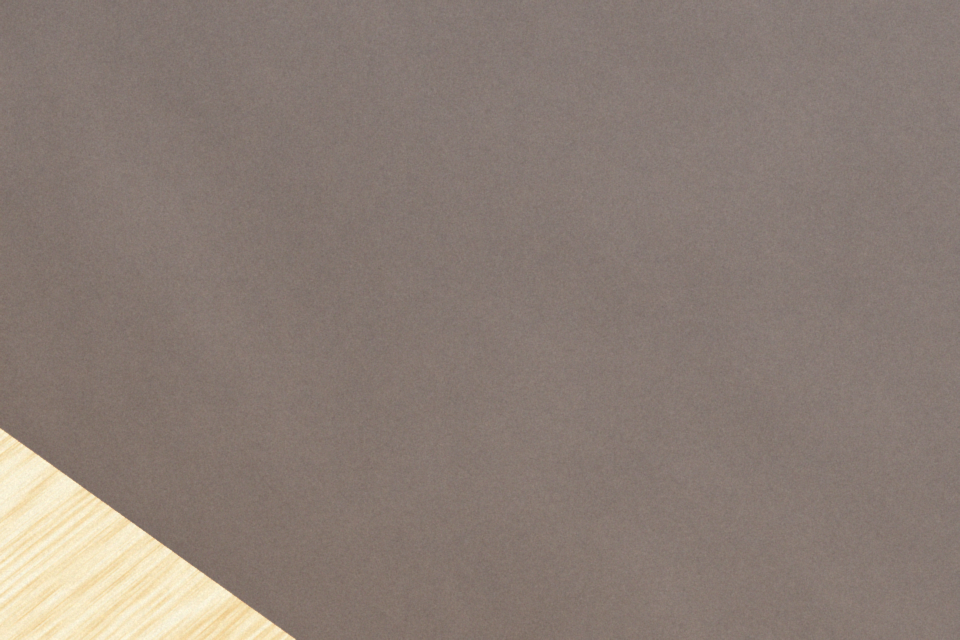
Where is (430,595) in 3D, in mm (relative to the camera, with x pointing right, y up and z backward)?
(-8, -47, -337)

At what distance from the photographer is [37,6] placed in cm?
32.3

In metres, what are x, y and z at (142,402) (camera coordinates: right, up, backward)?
(-0.064, -0.016, -0.372)

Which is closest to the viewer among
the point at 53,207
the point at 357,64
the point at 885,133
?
the point at 885,133

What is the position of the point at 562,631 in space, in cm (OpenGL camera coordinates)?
(1.3, -4.9, -31.4)

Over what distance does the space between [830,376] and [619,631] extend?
7.7 cm

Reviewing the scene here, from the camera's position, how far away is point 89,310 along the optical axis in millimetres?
367

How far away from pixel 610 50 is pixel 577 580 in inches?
3.84

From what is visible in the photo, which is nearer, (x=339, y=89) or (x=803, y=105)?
(x=803, y=105)

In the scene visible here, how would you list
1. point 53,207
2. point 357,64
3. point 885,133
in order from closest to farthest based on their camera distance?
point 885,133, point 357,64, point 53,207

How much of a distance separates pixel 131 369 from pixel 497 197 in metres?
0.124

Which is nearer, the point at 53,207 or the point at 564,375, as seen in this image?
the point at 564,375

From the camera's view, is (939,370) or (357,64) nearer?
(939,370)

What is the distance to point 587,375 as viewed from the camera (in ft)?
0.901

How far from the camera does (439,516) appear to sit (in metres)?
0.321

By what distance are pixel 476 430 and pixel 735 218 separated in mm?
75

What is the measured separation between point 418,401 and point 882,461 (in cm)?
8.7

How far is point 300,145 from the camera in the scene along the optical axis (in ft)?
0.960

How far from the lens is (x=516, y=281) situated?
0.274 metres

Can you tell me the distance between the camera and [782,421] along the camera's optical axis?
252 mm

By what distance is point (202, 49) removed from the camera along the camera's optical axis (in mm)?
297

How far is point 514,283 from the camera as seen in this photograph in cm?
27.5

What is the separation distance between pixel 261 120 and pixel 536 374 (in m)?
0.057
